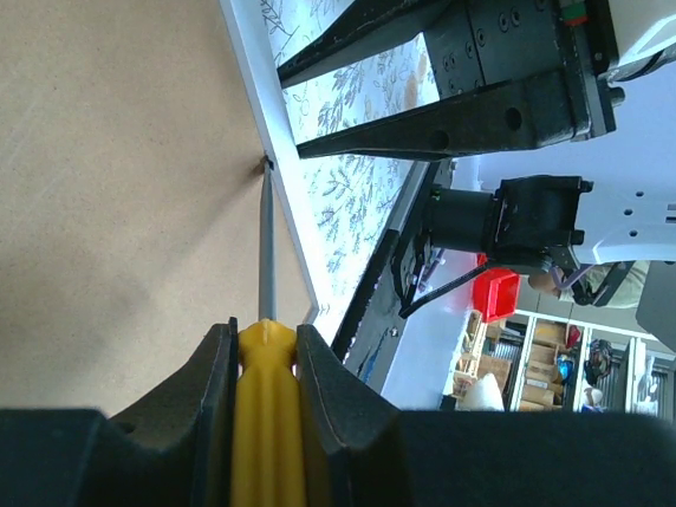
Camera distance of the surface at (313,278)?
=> Maybe 31.1cm.
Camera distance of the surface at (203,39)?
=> Maybe 16.1cm.
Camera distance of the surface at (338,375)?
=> Maybe 10.0cm.
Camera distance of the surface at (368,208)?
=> Maybe 40.3cm.
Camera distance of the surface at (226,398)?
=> Maybe 9.6cm.
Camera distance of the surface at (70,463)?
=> Maybe 3.2cm.
